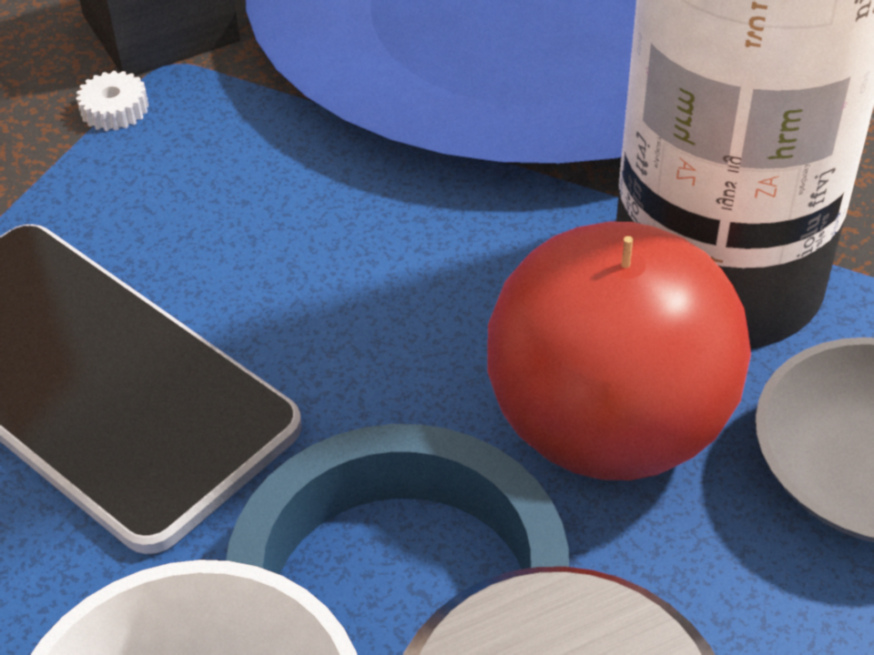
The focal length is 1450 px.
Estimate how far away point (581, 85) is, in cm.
58.5
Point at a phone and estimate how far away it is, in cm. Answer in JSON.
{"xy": [124, 397], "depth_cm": 47.3}
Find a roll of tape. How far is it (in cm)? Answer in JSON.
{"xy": [392, 475], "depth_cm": 44.4}
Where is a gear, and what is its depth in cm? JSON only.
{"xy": [112, 101], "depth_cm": 57.7}
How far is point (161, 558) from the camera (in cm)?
44.0
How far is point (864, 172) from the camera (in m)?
0.55
